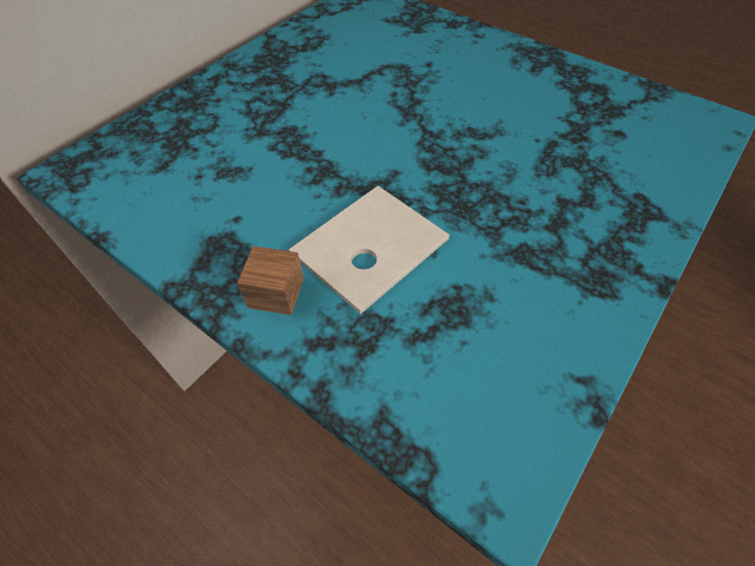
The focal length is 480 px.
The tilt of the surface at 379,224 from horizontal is 0°.
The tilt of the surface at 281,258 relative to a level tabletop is 0°.
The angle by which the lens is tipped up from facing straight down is 35°.
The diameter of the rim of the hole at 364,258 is 31 millimeters.
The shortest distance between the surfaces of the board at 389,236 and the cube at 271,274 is 13 millimeters.
